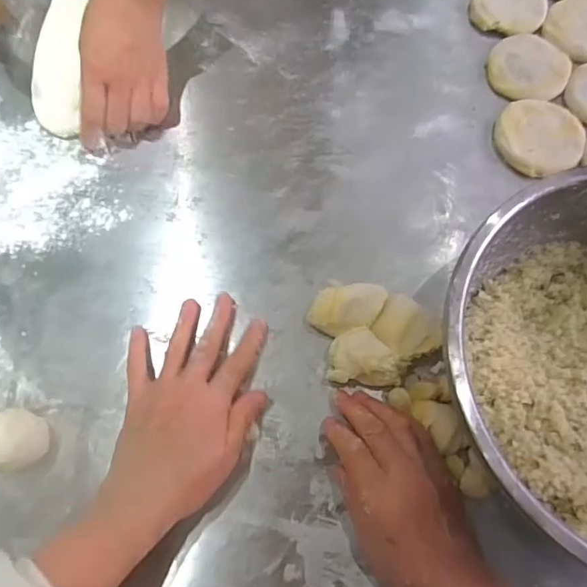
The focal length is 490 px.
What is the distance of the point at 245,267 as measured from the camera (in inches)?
18.70

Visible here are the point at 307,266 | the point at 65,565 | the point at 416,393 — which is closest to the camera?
the point at 65,565

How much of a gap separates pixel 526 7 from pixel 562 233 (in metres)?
0.310

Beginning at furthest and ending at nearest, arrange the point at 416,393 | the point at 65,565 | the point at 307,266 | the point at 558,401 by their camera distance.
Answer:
1. the point at 307,266
2. the point at 416,393
3. the point at 558,401
4. the point at 65,565

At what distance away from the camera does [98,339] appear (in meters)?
0.447

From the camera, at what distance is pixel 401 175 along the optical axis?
496mm

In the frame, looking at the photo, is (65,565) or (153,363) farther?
(153,363)

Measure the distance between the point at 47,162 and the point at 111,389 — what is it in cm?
25.2

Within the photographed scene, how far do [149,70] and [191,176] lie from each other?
0.355ft

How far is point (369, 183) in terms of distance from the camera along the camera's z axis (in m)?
0.494

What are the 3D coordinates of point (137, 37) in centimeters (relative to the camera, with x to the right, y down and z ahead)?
(-14.8, -24.4, 47.0)

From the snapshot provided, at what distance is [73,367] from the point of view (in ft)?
1.431

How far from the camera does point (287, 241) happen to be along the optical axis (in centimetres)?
48.2

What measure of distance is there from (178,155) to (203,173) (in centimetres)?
3.4

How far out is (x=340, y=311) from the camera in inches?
15.86

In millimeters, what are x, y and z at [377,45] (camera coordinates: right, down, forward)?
(97, -284, 552)

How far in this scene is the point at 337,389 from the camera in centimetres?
41.5

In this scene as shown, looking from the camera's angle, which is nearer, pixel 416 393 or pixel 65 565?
pixel 65 565

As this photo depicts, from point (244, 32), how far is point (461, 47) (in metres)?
0.250

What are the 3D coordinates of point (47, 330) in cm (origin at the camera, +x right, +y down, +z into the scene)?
(-21.9, 3.3, 44.8)

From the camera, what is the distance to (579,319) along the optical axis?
39.8cm

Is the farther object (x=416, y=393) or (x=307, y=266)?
(x=307, y=266)

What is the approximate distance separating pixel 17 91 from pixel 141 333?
32.4cm
